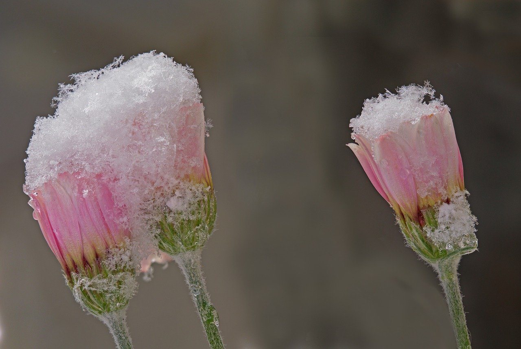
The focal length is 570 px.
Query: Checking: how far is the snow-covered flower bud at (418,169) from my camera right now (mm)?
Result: about 72 millimeters
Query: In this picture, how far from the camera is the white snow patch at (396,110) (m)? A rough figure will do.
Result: about 0.07 meters
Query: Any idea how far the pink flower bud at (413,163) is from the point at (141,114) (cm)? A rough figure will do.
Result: about 3 centimeters
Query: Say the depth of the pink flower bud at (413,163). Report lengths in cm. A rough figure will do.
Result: about 7 centimeters
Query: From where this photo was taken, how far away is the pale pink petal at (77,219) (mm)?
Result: about 66 millimeters
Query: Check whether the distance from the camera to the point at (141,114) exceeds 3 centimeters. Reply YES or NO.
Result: YES
